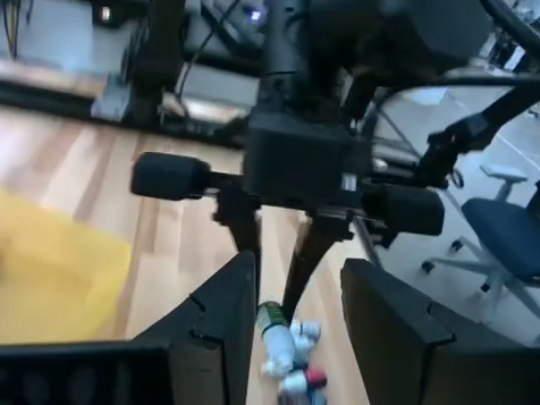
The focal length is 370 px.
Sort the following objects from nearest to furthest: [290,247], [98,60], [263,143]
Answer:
1. [263,143]
2. [290,247]
3. [98,60]

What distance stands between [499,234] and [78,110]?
5.613 ft

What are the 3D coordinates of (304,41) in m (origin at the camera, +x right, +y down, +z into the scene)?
(0.020, -0.095, 0.217)

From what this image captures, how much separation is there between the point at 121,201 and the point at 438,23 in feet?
1.433

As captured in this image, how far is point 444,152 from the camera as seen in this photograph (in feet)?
2.495

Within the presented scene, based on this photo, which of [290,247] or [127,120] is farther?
[127,120]

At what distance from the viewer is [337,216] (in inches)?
9.12

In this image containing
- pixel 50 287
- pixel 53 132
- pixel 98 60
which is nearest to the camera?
pixel 50 287

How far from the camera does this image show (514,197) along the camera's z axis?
6.475ft

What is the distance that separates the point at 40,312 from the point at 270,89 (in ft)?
0.992

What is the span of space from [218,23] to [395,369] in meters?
1.086

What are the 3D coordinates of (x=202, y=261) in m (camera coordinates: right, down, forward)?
(-0.083, 0.072, 0.451)

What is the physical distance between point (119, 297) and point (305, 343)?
0.200 m

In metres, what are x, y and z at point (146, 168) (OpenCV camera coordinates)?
(-0.073, -0.020, 0.217)

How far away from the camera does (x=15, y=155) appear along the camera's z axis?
0.502 meters

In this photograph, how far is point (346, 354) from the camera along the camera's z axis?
1.326 feet

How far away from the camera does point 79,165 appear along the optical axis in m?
0.526

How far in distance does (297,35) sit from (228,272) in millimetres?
176

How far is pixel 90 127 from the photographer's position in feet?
1.993

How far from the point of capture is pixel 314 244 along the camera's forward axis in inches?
9.00

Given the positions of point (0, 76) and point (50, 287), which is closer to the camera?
point (50, 287)

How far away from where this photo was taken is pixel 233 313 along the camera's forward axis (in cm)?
6.8

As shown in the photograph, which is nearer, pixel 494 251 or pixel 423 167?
pixel 423 167
